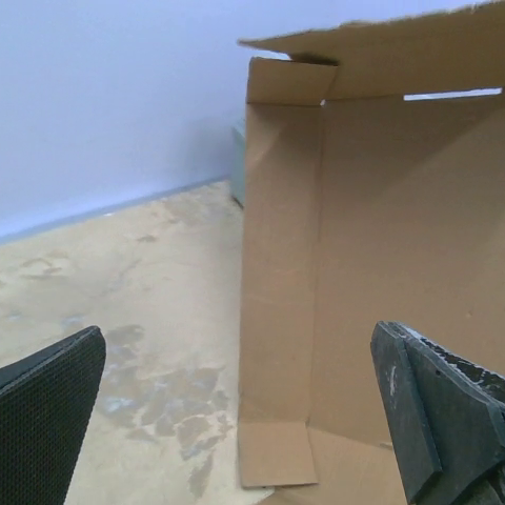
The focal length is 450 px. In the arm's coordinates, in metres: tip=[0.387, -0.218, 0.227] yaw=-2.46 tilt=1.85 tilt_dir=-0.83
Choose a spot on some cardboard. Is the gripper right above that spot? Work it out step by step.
Cardboard: pixel (489, 220)
Going straight down, the gripper lands: below the picture
Error right in the picture ≈ 0.147 m
Error up in the picture ≈ 0.132 m
Picture right, in the arm's axes = (cos(yaw), sin(yaw)) = (cos(-2.46), sin(-2.46)) = (-0.777, -0.630)
Picture up, in the arm's axes = (-sin(yaw), cos(yaw)) = (0.630, -0.777)
Move = error right · picture right + error up · picture up = 0.147 · (-0.777, -0.630) + 0.132 · (0.630, -0.777) = (-0.031, -0.195) m
Target = tip + move = (0.387, -0.218) + (-0.031, -0.195) = (0.356, -0.413) m
Length of the move = √((-0.031)² + (-0.195)²) = 0.197 m
Lined up (within 0.02 m)? 0.197 ≥ 0.02, so no
